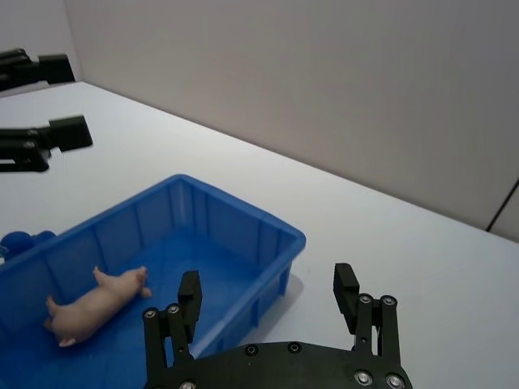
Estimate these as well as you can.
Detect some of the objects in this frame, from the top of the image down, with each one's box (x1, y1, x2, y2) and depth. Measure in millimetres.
1. blue plastic bin: [0, 175, 306, 389], 368 mm
2. pink toy pig: [44, 267, 152, 347], 263 mm

